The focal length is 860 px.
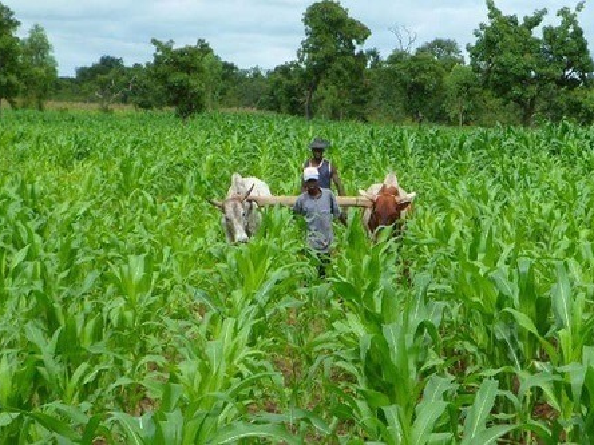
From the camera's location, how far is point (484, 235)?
257 inches

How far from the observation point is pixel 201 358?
183 inches

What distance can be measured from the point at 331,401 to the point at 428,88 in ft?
161

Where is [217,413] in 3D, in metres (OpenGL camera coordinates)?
(-0.32, -0.77, -3.49)

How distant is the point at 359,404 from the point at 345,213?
6.14m

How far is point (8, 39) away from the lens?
136ft

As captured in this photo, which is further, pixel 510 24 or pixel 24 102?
pixel 24 102

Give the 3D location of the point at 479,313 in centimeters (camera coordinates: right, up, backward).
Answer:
(110, -55, -511)

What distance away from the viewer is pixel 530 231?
830 cm

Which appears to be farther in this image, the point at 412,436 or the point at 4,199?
the point at 4,199

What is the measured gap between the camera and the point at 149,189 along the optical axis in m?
13.6

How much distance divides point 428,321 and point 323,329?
2381 millimetres

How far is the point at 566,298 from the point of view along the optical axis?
4.63m

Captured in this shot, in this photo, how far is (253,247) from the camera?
257 inches

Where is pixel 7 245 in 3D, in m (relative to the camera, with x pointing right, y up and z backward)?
(-2.42, -0.19, -7.31)

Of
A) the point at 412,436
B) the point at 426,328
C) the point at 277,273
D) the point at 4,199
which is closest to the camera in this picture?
the point at 412,436

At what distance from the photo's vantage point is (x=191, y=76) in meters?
40.6

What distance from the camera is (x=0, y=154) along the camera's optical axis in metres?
18.5

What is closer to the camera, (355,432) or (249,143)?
(355,432)

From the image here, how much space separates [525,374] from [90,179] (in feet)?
31.1

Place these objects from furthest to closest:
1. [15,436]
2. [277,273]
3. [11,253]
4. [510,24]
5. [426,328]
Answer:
[510,24] → [11,253] → [277,273] → [426,328] → [15,436]

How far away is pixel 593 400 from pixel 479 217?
216 inches

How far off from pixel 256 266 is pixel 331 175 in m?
3.85
